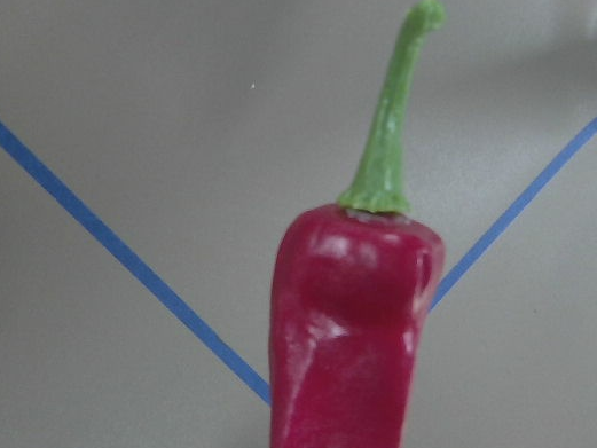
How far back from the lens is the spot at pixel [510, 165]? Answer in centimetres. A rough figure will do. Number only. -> 40
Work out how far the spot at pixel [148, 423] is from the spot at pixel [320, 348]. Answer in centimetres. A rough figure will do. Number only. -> 25
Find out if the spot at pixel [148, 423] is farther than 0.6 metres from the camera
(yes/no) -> No.
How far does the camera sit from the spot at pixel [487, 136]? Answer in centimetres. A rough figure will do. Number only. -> 39
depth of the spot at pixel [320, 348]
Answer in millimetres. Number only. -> 133
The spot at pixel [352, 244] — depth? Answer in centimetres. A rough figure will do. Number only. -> 13
